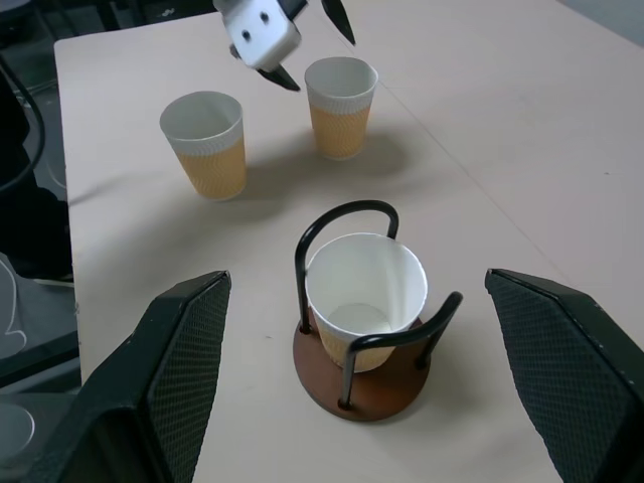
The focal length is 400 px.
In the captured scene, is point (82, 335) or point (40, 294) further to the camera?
point (40, 294)

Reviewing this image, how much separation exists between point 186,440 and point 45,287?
1.275m

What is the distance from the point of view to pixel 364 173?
16.66 inches

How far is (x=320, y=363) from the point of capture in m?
0.300

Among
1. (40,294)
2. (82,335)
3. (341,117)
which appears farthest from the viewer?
(40,294)

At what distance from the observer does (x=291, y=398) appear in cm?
29.1

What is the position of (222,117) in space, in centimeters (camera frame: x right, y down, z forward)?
(-9.1, -12.2, 38.2)

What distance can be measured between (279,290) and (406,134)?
0.804 ft

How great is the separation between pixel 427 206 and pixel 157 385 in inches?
14.40

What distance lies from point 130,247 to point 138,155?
0.125 m

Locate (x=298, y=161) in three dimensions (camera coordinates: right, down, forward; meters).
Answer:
(-0.020, -0.089, 0.435)

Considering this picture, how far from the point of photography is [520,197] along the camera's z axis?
1.316 ft

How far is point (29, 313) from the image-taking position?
1.060 meters

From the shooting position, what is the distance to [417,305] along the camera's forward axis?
24.0 cm

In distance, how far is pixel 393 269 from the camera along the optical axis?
0.886ft

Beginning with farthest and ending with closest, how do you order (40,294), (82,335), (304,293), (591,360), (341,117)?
(40,294) → (341,117) → (82,335) → (304,293) → (591,360)

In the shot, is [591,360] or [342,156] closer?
[591,360]

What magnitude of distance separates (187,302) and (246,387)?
240 millimetres

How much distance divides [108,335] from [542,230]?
400 mm

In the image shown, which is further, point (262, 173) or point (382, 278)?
point (262, 173)

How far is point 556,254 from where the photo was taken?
361 millimetres

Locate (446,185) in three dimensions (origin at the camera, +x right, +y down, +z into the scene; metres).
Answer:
(0.135, -0.060, 0.412)

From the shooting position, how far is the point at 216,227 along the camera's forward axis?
1.254 ft
